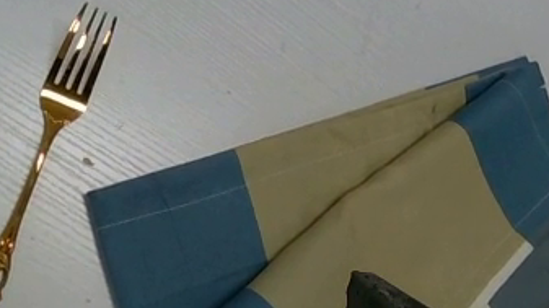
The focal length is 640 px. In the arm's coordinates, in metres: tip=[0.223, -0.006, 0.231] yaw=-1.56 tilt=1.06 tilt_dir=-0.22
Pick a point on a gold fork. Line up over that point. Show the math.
Gold fork: pixel (48, 150)
Spot straight below the gripper: (29, 290)
Offset right in the picture: about 0.007 m
Offset up in the picture: about 0.079 m
Picture right, in the arm's axes = (cos(yaw), sin(yaw)) = (cos(-1.56), sin(-1.56)) = (0.011, -1.000)
Picture up, in the arm's axes = (-sin(yaw), cos(yaw)) = (1.000, 0.011)
Move = offset right * picture right + offset up * picture up = 0.007 * (0.011, -1.000) + 0.079 * (1.000, 0.011) = (0.079, -0.006) m
Target = tip + move = (0.223, -0.006) + (0.079, -0.006) = (0.302, -0.012) m
Length of the move = sqrt(0.079^2 + (-0.006)^2) = 0.079 m
Lined up already (within 0.02 m)? 0.079 >= 0.02, so no
